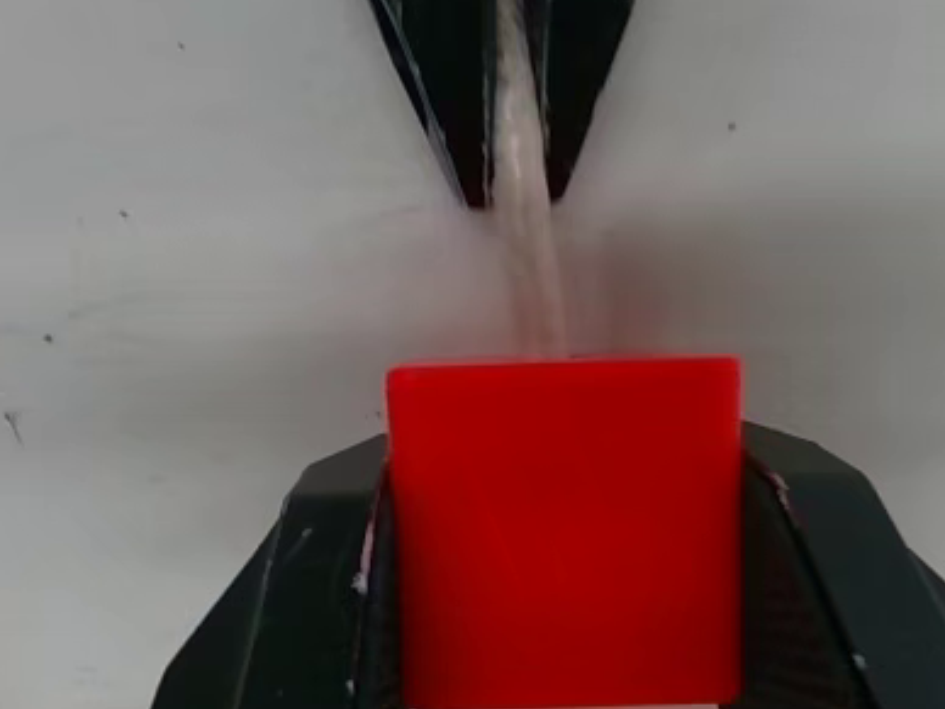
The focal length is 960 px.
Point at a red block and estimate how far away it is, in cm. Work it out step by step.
Pixel: (563, 490)
Edge pixels: (562, 361), (572, 704)
Apparent span = sqrt((572 - 562)**2 + (704 - 361)**2) = 343 px
True span ~ 2.9 cm
Distance from the camera = focal length * true span / apparent span = 960 * 2.9 / 343 = 8.1 cm
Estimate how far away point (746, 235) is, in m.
0.098
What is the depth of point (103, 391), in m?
0.107
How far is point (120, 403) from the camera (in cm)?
10.7
